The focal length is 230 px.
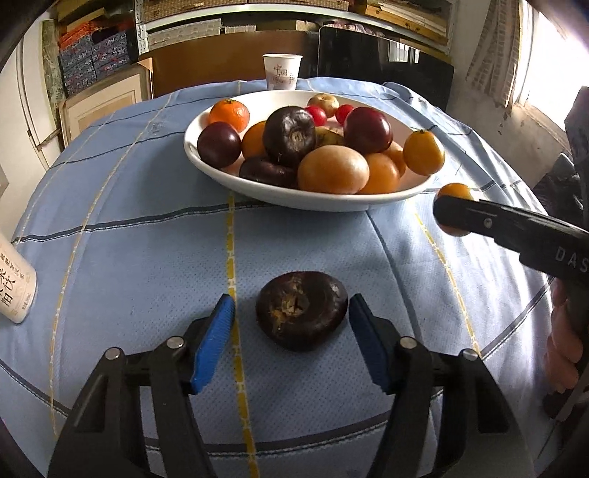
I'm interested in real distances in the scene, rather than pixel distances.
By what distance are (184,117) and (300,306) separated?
0.350 meters

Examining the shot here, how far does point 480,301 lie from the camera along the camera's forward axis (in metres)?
0.130

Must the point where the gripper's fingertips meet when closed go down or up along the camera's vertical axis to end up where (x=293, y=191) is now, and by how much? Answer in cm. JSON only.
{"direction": "up", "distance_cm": 6.4}

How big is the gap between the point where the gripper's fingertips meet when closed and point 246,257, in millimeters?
41

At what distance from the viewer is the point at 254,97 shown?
10.30 inches

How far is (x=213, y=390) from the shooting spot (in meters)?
0.095

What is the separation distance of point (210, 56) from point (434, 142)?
3.912ft

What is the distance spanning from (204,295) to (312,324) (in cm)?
6.8

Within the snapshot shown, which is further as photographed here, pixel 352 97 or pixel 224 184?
pixel 352 97

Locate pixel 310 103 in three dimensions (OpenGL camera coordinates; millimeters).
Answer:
(25, 184, -258)

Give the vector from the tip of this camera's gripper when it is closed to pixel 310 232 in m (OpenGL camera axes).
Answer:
(0.014, 0.042, -0.030)

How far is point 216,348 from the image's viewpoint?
0.085 meters

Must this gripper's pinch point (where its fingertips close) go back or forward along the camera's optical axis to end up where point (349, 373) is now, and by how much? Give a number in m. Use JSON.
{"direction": "back", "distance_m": 0.026}

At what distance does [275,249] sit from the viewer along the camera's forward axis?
0.492 feet

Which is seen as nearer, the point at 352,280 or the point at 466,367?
the point at 466,367

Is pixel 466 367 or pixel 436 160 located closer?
pixel 466 367

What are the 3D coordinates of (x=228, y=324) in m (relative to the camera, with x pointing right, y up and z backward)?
(-0.032, -0.041, -0.105)

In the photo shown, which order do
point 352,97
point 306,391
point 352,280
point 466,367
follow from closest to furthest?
point 466,367 < point 306,391 < point 352,280 < point 352,97

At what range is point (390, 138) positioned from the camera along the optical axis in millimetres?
147

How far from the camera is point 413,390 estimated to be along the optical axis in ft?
0.160

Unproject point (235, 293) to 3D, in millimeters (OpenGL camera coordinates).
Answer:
(-33, -30, -130)

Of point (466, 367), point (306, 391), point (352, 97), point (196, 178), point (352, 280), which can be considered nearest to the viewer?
point (466, 367)

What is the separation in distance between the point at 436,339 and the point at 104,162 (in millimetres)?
406

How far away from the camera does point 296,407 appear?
93mm

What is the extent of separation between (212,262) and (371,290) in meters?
0.104

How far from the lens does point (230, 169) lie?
0.177 m

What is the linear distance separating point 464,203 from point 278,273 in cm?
12.2
